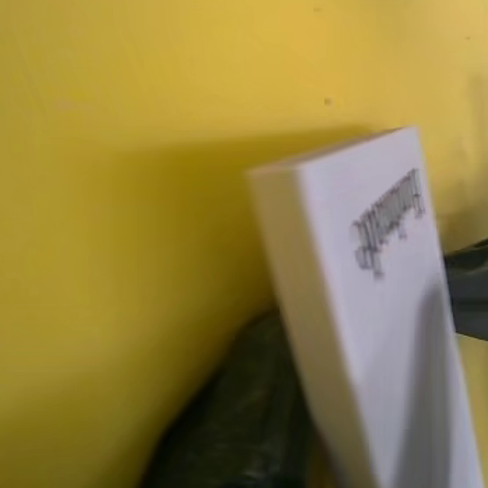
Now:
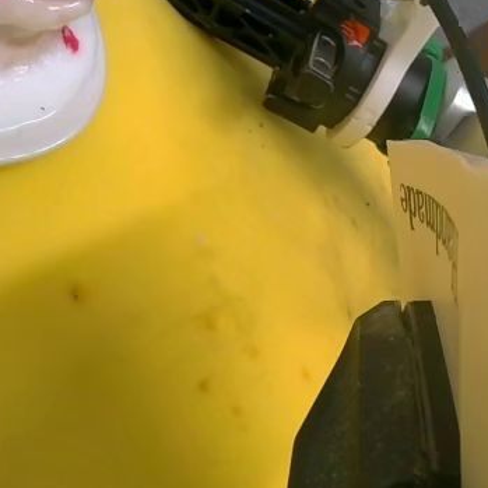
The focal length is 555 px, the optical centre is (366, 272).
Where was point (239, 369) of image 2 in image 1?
hidden
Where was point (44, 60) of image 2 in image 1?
out of view
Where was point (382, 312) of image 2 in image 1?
on the gripper
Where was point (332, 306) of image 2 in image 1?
out of view
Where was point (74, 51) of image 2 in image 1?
out of view
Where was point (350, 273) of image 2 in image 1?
out of view
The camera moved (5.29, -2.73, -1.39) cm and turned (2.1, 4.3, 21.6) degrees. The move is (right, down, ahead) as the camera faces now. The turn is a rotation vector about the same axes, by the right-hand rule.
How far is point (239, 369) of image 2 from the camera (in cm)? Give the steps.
In image 1: hidden, so can't triangulate
Depth by eye ≈ 17.0 cm
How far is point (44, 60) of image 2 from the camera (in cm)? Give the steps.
In image 1: out of view, so can't triangulate
Depth by eye ≈ 13.2 cm
